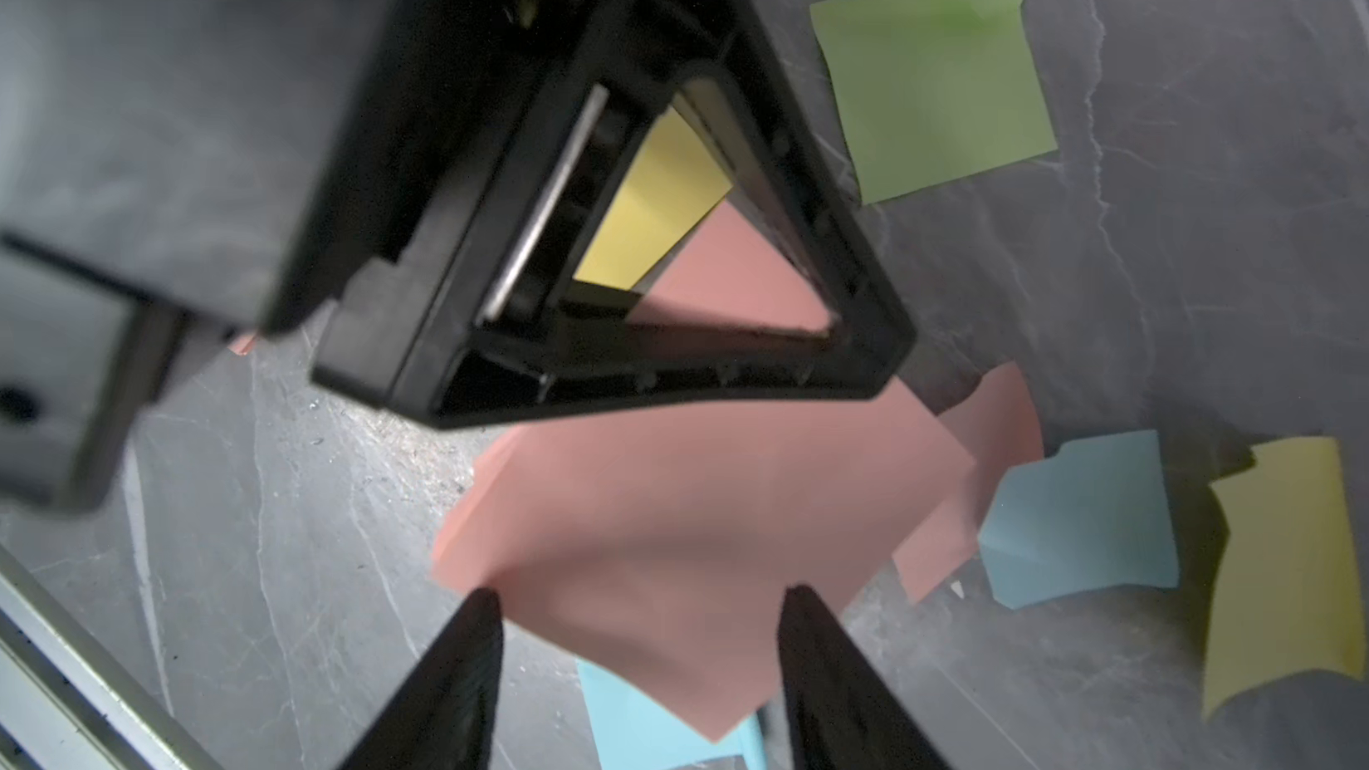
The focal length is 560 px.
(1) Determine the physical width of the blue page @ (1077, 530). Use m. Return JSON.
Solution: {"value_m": 0.049}
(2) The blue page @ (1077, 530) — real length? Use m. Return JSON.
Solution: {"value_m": 0.069}
